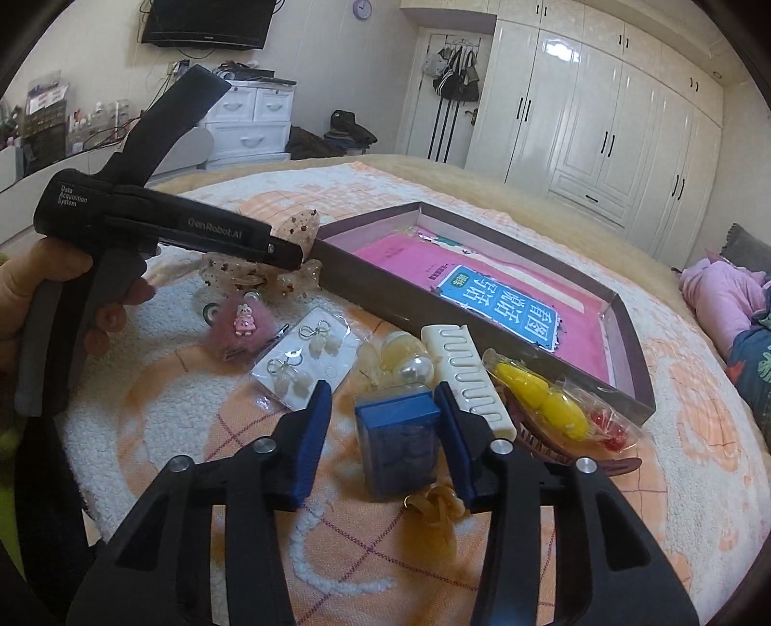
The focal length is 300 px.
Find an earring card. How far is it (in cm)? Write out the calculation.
Position in the image: (304, 361)
Edges: (285, 333), (337, 387)
Size in pixels = √((337 - 285)² + (387 - 333)²) = 75 px
Real size ≈ 4.1 cm
Depth = focal length · real size / size in pixels = 300 · 4.1 / 75 = 16.4 cm
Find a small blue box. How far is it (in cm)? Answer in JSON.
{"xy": [397, 442], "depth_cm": 10.0}
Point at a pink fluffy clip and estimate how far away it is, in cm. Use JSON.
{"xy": [240, 327], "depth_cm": 14.0}
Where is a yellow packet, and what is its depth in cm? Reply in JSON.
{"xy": [554, 404], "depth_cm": 13.0}
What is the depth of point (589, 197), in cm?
193.8
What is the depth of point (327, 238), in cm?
25.4
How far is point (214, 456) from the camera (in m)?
0.105
